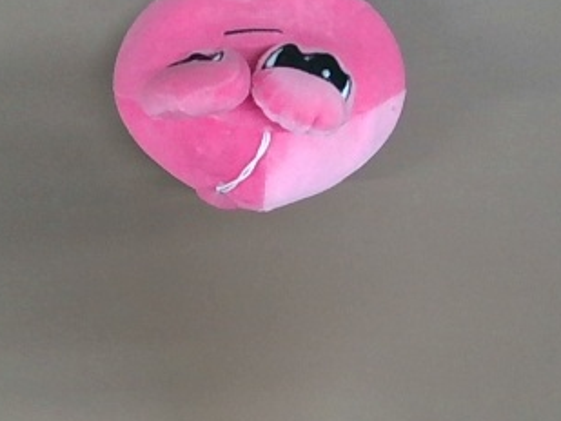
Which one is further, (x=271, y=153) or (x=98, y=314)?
(x=98, y=314)

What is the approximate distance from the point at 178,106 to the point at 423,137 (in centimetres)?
25.6

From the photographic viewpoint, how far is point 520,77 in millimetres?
539

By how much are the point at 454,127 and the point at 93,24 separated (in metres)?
0.288

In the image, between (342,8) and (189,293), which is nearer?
(342,8)

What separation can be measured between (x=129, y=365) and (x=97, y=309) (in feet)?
0.205

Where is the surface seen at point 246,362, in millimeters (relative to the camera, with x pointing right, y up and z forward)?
(-31, -137, 631)

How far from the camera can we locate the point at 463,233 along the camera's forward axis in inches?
22.96

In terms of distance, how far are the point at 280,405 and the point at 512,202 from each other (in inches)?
10.85

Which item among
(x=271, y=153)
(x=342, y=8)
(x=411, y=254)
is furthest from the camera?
(x=411, y=254)

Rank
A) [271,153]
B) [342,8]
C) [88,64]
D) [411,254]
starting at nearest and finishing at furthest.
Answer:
1. [271,153]
2. [342,8]
3. [88,64]
4. [411,254]

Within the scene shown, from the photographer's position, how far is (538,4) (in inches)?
20.47

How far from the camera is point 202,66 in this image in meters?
0.364

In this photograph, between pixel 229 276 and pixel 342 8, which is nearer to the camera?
pixel 342 8

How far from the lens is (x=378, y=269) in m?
0.596

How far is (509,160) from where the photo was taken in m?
0.561

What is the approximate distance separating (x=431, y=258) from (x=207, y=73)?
0.996 feet

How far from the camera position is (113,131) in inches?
22.05

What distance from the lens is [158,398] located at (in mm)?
646

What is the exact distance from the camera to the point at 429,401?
0.640m

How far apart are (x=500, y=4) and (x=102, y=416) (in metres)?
0.496

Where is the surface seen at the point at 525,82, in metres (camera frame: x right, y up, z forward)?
(0.187, 0.097, 0.540)

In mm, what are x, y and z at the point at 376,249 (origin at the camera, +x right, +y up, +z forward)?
(80, -33, 590)
